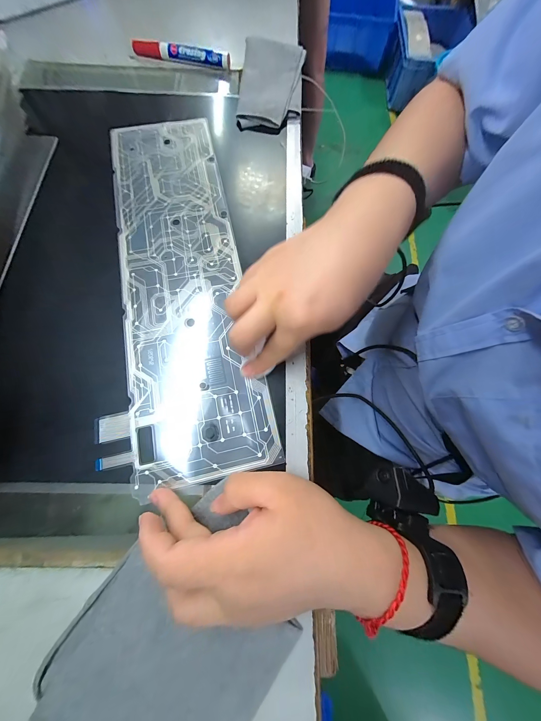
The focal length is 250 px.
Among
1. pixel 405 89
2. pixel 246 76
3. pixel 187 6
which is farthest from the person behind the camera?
pixel 405 89

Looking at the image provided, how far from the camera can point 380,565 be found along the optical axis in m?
0.150

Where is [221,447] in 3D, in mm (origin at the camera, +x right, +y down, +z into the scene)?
(-41, 74, 210)

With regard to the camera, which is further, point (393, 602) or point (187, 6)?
point (187, 6)

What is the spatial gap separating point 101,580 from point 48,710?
0.064m

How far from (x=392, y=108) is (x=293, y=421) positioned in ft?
8.813

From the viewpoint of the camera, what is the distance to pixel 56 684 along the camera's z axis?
0.158 m

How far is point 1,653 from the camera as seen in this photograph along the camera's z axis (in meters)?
0.167

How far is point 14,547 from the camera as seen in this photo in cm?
19.1

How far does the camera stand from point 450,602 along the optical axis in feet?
0.529

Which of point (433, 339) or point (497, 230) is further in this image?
point (433, 339)

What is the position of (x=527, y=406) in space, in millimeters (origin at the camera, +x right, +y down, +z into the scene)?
(180, 32, 173)

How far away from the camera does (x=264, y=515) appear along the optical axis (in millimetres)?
152

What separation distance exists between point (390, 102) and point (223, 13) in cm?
206.0

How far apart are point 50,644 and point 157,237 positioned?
342 mm

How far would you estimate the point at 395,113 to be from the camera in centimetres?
182.6

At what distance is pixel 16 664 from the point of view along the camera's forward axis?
0.164 metres

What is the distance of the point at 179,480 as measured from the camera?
0.200 m

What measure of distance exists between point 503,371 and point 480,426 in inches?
2.09

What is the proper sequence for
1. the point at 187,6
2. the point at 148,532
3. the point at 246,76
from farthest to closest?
1. the point at 187,6
2. the point at 246,76
3. the point at 148,532

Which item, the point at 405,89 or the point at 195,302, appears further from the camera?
the point at 405,89

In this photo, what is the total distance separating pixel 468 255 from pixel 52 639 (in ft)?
1.375

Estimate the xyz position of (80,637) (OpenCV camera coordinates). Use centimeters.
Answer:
(-12.8, 18.7, 16.7)
